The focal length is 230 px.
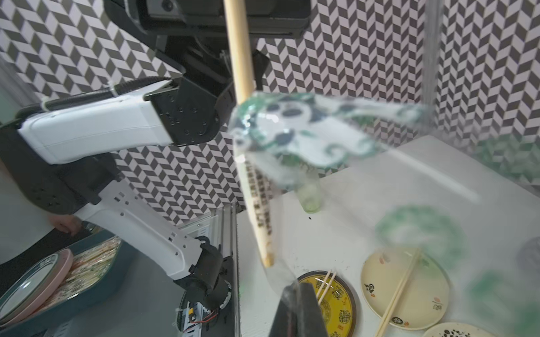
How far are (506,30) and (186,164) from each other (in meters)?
0.81

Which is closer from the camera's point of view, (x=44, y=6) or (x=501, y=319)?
(x=501, y=319)

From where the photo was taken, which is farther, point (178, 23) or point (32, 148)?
point (32, 148)

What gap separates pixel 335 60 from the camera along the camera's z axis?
1.962 ft

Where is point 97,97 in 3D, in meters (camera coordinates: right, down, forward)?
(-0.197, -0.077, 0.274)

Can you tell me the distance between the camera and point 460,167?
596mm

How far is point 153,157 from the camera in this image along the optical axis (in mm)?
655

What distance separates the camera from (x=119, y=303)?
617 mm

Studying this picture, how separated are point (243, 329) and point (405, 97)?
0.74m

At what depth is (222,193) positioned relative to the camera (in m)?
0.75

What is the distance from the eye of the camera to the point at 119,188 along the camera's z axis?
36.8cm

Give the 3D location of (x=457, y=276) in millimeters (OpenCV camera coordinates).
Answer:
(357, 192, 403)

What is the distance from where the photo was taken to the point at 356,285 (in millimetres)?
453

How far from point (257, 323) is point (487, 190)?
700mm

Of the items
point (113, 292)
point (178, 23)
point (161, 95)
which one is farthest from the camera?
point (113, 292)

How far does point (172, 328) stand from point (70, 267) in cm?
39.0

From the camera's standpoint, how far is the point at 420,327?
14.03 inches

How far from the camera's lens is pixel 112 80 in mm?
559

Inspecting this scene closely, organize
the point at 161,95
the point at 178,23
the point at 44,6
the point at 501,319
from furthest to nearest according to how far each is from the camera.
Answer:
the point at 44,6
the point at 501,319
the point at 161,95
the point at 178,23

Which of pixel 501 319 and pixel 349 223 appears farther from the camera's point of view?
pixel 349 223

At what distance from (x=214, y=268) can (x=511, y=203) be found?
2.211 feet

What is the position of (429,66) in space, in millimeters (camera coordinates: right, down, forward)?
(475, -284, 637)

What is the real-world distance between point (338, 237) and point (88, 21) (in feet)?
2.34
